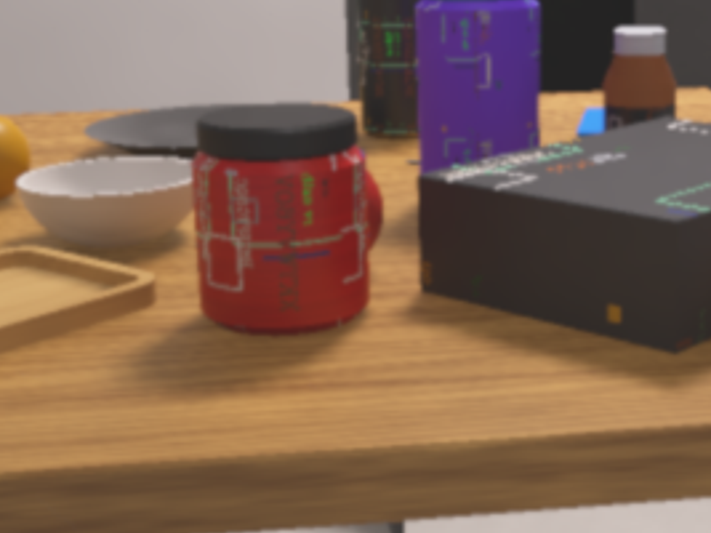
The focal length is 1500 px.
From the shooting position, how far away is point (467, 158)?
2.877 feet

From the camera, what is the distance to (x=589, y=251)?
2.137ft

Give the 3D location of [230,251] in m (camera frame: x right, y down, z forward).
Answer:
(-0.055, -0.007, 0.668)

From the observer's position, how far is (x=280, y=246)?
2.168 feet

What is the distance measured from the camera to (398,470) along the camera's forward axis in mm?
548

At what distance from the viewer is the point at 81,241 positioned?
837 mm

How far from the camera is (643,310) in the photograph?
0.636 m

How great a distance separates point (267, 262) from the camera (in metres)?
0.663

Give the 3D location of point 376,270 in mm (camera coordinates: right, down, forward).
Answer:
(11, 2, 778)

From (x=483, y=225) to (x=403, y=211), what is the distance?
0.211m

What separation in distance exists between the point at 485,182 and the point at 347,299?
0.283 ft

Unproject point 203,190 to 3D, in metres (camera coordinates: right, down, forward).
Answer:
(-0.067, -0.034, 0.671)

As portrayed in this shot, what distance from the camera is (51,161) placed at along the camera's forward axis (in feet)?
3.598

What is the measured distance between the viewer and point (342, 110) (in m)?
0.692
